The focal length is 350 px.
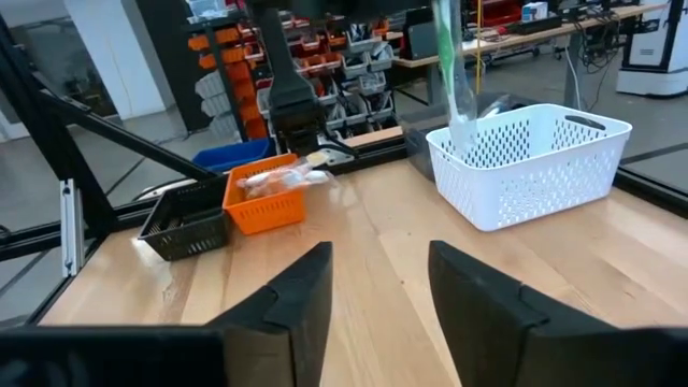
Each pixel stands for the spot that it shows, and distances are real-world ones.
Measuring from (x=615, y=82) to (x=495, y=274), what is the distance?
413.4cm

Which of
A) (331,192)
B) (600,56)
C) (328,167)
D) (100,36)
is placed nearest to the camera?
(331,192)

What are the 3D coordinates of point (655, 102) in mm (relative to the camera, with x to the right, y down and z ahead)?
(2511, -747, 2785)

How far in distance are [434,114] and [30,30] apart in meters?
5.398

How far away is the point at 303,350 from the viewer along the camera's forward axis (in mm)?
66

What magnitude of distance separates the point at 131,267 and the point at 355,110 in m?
1.882

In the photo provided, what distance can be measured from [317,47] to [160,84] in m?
3.362

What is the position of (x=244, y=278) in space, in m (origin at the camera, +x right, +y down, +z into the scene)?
(-0.120, 0.100, 0.409)

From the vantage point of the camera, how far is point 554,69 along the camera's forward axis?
3848mm

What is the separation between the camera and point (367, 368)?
0.907ft

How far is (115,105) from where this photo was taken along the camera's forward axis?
4.452m

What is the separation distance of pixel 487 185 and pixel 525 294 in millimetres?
315

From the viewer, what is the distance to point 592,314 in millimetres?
279

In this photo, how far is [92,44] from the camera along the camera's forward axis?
13.529ft

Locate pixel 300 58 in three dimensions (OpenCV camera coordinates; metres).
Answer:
(-0.268, -0.804, 2.044)

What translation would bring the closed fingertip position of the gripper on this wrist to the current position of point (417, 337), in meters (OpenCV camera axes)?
(0.050, 0.103, 0.185)

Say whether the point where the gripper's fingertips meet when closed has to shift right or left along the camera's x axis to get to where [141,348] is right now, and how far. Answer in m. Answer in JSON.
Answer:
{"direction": "left", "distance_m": 0.031}

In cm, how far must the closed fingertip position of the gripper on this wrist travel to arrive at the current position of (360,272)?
27.9

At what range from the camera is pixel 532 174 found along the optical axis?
0.362 metres

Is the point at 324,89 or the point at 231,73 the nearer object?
the point at 324,89

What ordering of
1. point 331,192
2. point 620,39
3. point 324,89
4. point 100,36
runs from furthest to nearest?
point 100,36 > point 620,39 > point 324,89 > point 331,192

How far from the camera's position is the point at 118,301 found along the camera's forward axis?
0.416 m

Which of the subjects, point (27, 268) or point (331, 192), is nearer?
point (331, 192)

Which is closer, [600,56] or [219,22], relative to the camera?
[219,22]

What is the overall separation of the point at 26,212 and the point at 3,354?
3.827m

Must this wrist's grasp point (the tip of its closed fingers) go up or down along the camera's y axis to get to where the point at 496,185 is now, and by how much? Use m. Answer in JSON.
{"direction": "up", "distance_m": 0.028}

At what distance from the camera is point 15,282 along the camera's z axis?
2.128 meters
